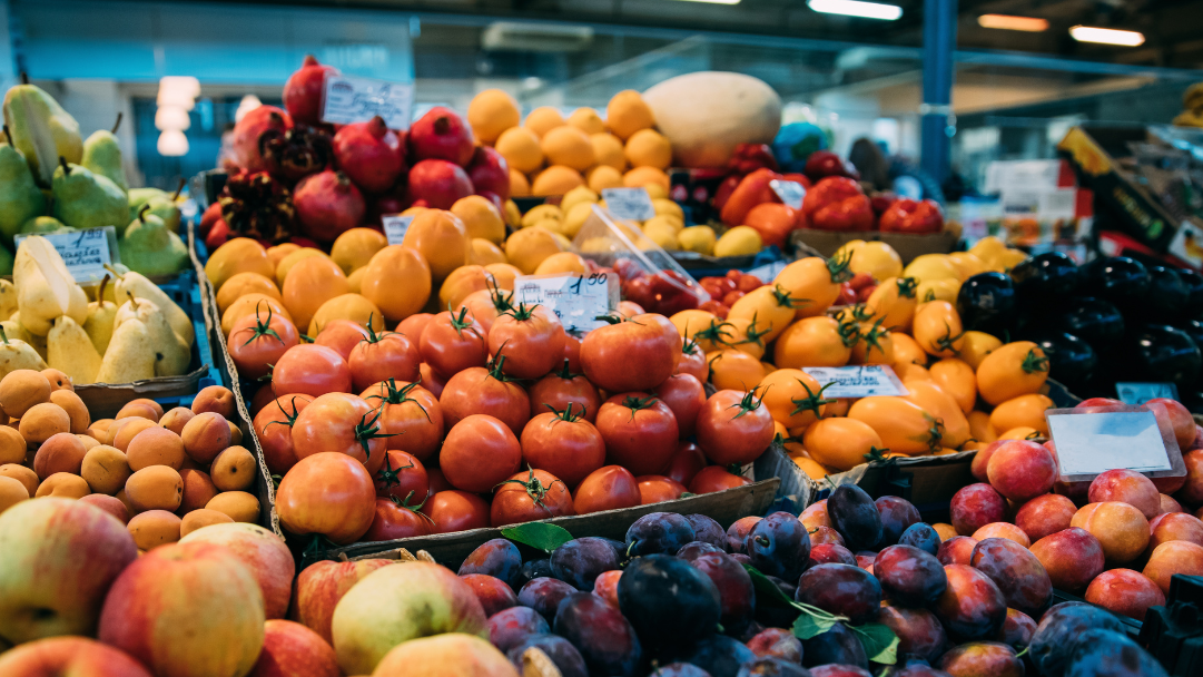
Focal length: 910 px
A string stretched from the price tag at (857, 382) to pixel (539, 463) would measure 33.9 centimeters.
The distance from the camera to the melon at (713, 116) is 134.7 centimeters.
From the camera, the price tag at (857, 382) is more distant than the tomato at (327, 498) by 25.4 centimeters.
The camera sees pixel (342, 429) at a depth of 63.2 centimeters.
